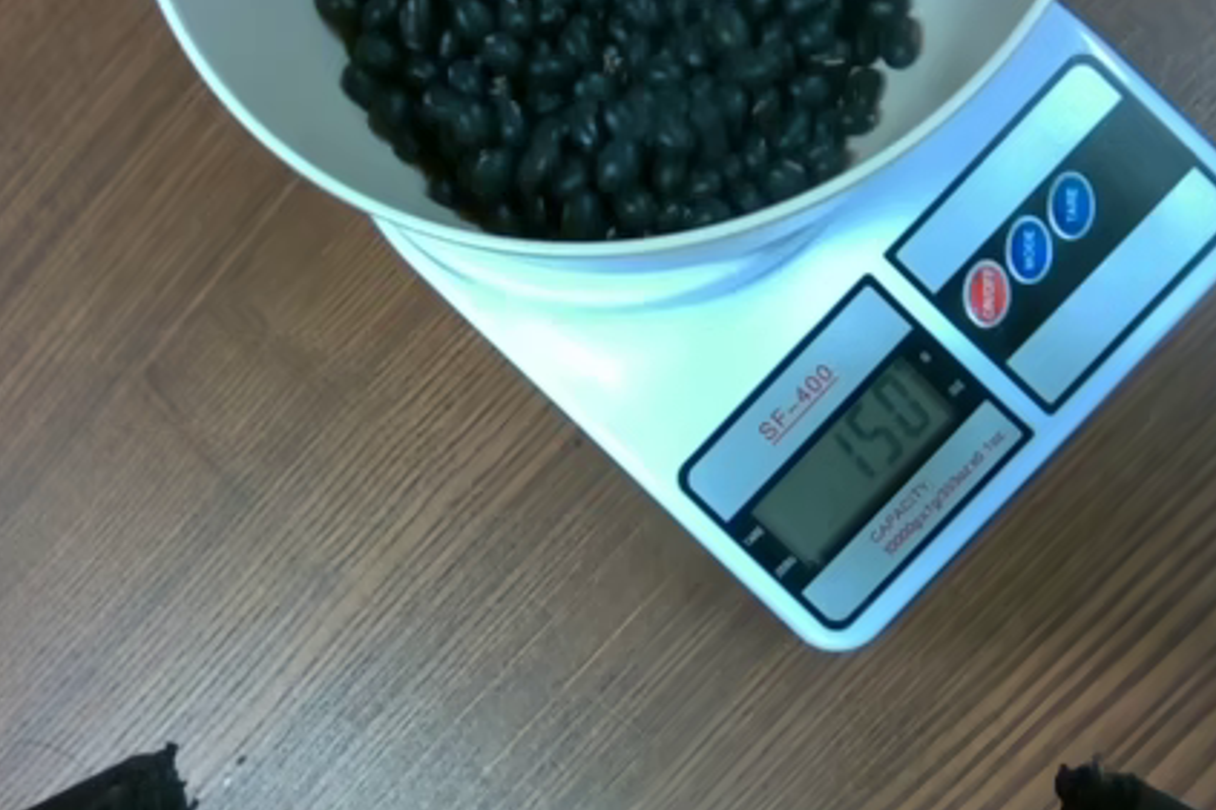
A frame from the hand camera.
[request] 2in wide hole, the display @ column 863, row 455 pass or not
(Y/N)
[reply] Y
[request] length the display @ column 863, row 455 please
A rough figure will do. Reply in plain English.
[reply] Around 2in long.
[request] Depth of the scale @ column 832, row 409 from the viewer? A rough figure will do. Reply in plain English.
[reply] 9in.
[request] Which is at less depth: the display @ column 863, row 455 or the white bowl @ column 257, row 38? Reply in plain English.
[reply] Should be the white bowl.
